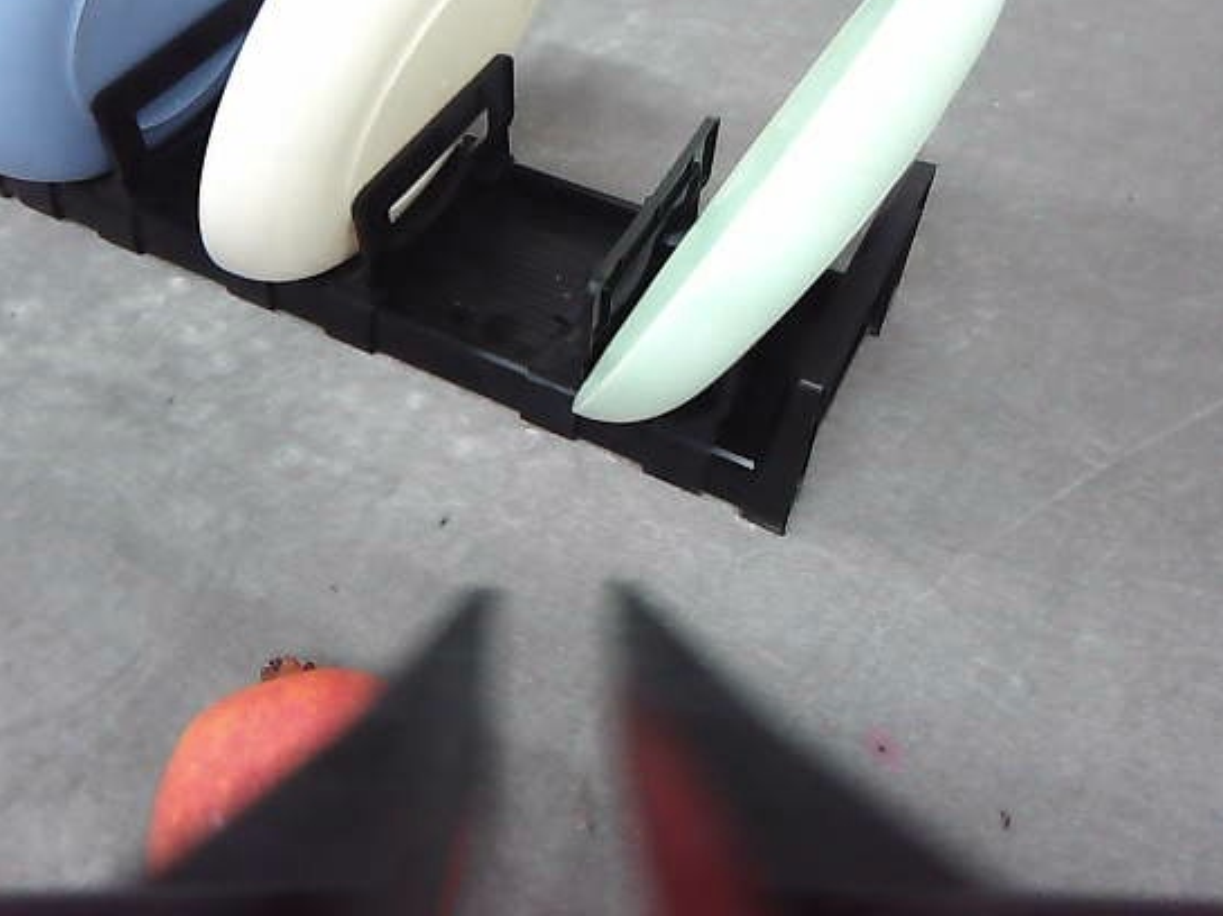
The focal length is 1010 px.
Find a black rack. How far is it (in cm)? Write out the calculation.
Location: (503, 281)
Edges: (381, 350), (506, 60)
Size in the image = √((506 − 381)² + (350 − 60)²) = 316 px
True size ≈ 12.9 cm
Distance from the camera = focal length × true size ÷ size in the image = 1010 × 12.9 ÷ 316 = 41.2 cm
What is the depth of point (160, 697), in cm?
31.9
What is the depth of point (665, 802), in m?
0.084
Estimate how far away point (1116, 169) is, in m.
0.475
